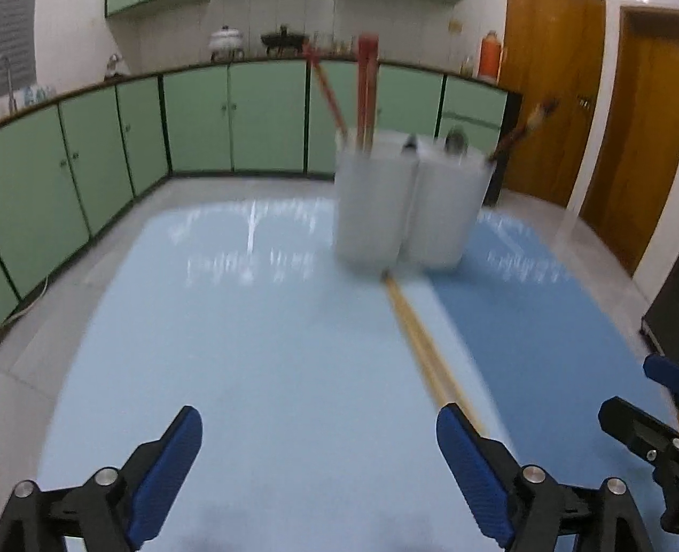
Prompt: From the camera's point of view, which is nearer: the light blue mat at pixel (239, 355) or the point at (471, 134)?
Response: The nearer to the camera, of the light blue mat at pixel (239, 355) and the point at (471, 134), is the light blue mat at pixel (239, 355).

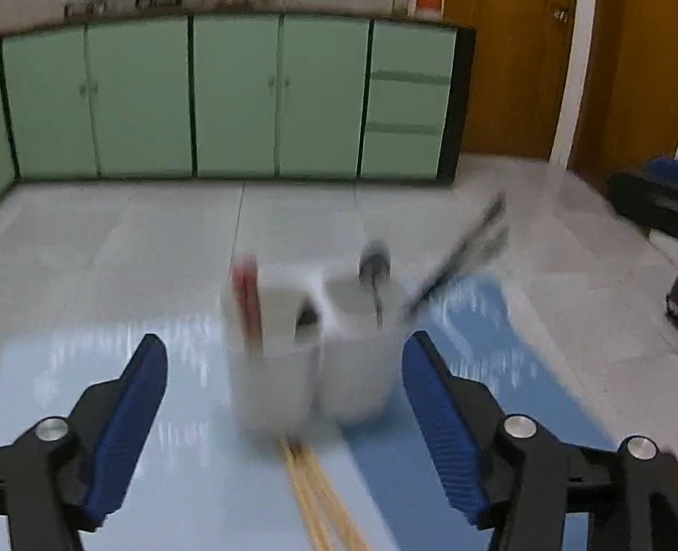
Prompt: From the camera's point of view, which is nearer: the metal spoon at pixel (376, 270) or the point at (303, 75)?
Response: The nearer to the camera, of the metal spoon at pixel (376, 270) and the point at (303, 75), is the metal spoon at pixel (376, 270).

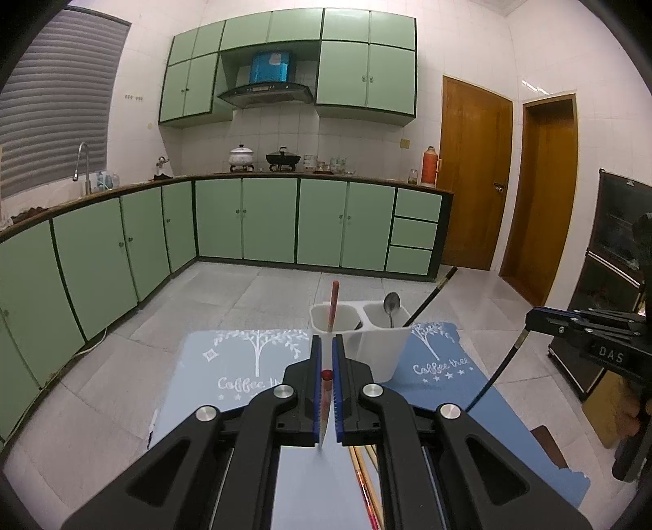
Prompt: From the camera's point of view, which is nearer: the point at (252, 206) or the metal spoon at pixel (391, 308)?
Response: The nearer to the camera, of the point at (252, 206) and the metal spoon at pixel (391, 308), is the metal spoon at pixel (391, 308).

